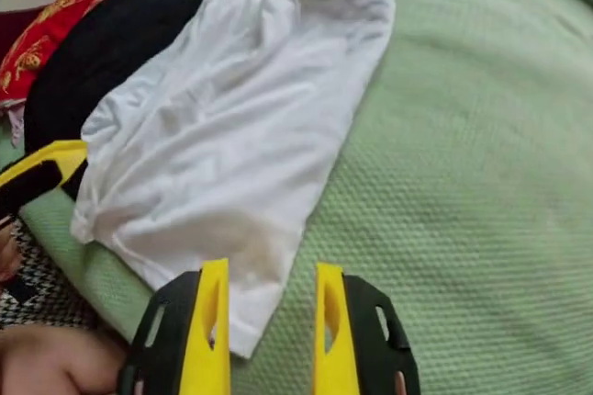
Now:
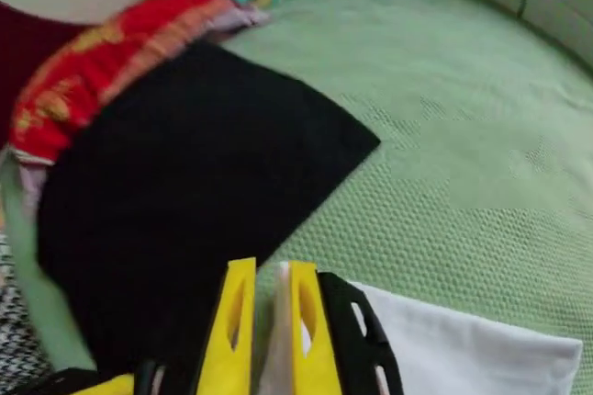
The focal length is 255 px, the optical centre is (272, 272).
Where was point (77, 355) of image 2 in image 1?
[56, 212]
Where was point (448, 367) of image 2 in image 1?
[325, 85]
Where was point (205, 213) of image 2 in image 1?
[136, 60]
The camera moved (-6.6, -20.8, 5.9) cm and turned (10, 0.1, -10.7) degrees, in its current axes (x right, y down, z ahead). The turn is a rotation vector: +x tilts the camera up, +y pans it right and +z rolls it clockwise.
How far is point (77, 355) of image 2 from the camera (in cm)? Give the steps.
Match in image 1: (56, 212)
Lens distortion: too large to triangulate
Depth ~ 26.6 cm
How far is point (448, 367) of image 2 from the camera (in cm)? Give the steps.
Match in image 1: (325, 85)
Lens distortion: too large to triangulate
Depth ~ 17.5 cm
